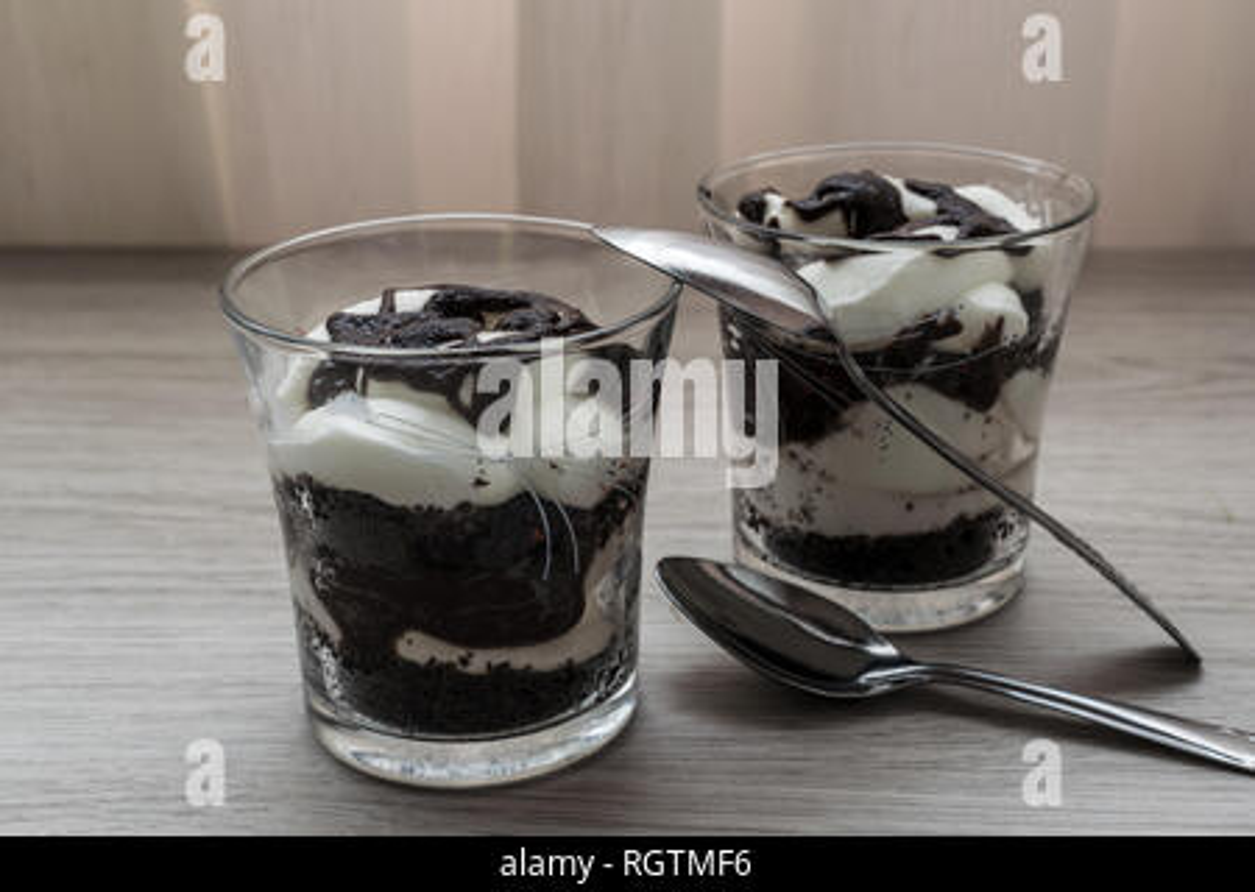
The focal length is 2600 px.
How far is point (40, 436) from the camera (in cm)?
61.1
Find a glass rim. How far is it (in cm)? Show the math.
Pixel: (414, 352)
Opposite edges: (218, 291), (676, 291)
Apparent size = 676 - 218 = 458 px
Real size ≈ 8.0 cm
Distance from the camera = focal length · real size / apparent size = 2600 · 8.0 / 458 = 45.4 cm
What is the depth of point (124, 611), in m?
0.521
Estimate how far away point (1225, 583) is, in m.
0.530
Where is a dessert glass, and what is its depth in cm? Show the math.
Pixel: (453, 511)
Opposite edges: (419, 221), (486, 779)
Apparent size = √((486 - 419)² + (779 - 221)²) = 562 px
Real size ≈ 9.7 cm
Distance from the camera = focal length · real size / apparent size = 2600 · 9.7 / 562 = 44.9 cm
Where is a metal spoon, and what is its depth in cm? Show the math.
Pixel: (804, 310)
Opposite edges: (598, 227), (1200, 656)
Apparent size = √((1200 - 598)² + (656 - 227)²) = 739 px
Real size ≈ 13.4 cm
Distance from the camera = focal length · real size / apparent size = 2600 · 13.4 / 739 = 47.1 cm
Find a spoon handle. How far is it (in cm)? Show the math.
Pixel: (1008, 494)
Opposite edges: (812, 294), (1200, 656)
Apparent size = √((1200 - 812)² + (656 - 294)²) = 531 px
Real size ≈ 9.8 cm
Distance from the camera = focal length · real size / apparent size = 2600 · 9.8 / 531 = 48.0 cm
